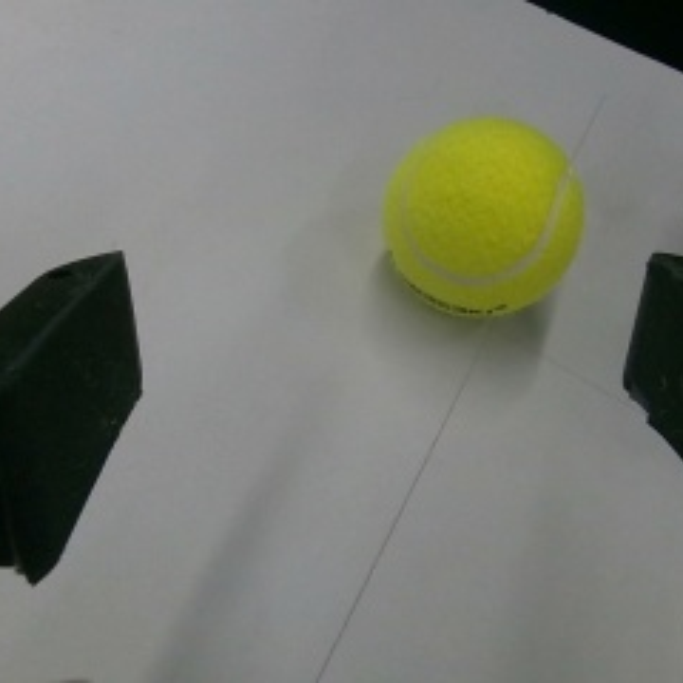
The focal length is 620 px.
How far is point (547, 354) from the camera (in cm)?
23.0
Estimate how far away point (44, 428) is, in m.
0.075
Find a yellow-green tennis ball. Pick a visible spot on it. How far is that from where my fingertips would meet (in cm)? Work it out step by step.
Where the fingertips would meet: pixel (371, 315), depth ≈ 10.8 cm
Yellow-green tennis ball: pixel (485, 192), depth ≈ 18.2 cm
Ahead = object depth - fingertip depth = 18.2 - 10.8 = 7.4 cm
Right of the fingertips ≈ 3.7 cm
Down from the fingertips ≈ -4.0 cm
Straight-line distance = sqrt(ahead^2 + right^2 + down^2) = sqrt(7.4^2 + 3.7^2 + (-4.0)^2) = 9.2 cm
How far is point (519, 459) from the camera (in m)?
0.203
